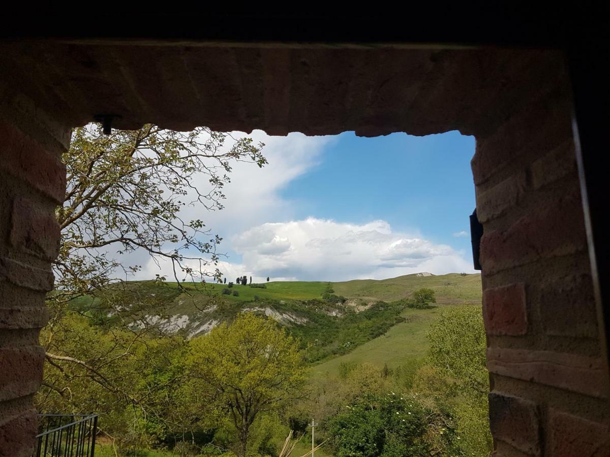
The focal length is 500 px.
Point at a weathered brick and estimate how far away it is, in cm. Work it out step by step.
Position in the image: (551, 369)
Edge pixels: (487, 357), (607, 380)
Apparent size = √((607 − 487)² + (380 − 357)²) = 122 px
Actual size ≈ 20.0 cm
Distance = focal length × actual size / apparent size = 500 × 20.0 / 122 = 82.0 cm
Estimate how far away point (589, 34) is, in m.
0.780
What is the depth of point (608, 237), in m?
0.770
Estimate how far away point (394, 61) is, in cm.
82.4
